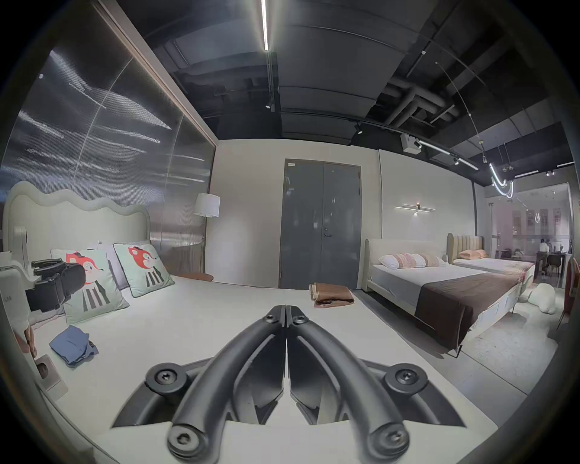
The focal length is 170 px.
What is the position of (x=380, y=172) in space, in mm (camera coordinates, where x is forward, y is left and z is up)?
(2981, -1786, 1193)

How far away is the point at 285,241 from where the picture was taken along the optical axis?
2.953m

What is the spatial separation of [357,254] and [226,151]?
316.6cm

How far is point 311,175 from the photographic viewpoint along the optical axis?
9.756 ft

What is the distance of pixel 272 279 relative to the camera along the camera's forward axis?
9.624 feet

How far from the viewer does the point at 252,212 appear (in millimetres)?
2939

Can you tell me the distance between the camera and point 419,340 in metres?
1.131

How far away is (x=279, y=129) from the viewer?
295.6cm

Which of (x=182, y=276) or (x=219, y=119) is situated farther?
(x=219, y=119)

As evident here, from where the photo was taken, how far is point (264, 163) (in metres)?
2.963

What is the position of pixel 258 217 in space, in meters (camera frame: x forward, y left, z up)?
(2.939, 0.550, 0.268)

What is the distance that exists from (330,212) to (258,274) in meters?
1.658

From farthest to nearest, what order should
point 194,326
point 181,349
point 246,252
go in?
point 246,252, point 194,326, point 181,349

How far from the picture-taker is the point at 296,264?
2955mm

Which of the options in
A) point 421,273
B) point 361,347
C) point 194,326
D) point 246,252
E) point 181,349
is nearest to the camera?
point 181,349

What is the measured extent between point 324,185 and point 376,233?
131.9 centimetres

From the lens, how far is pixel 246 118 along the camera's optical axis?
116.78 inches

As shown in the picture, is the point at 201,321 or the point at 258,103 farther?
the point at 258,103

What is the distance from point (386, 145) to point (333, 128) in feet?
4.652

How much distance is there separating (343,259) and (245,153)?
8.820 feet

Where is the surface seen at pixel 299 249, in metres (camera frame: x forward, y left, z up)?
(2.958, -0.157, -0.287)

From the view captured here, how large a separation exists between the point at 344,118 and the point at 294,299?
2601mm
